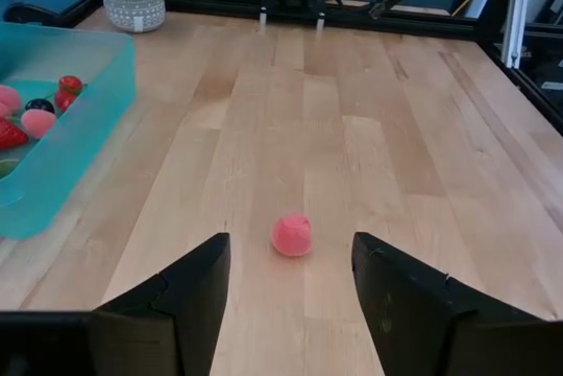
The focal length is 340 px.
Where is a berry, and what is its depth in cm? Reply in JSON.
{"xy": [291, 235], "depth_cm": 25.7}
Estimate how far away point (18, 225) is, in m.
0.248
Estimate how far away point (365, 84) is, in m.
0.484
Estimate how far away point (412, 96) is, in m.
0.466
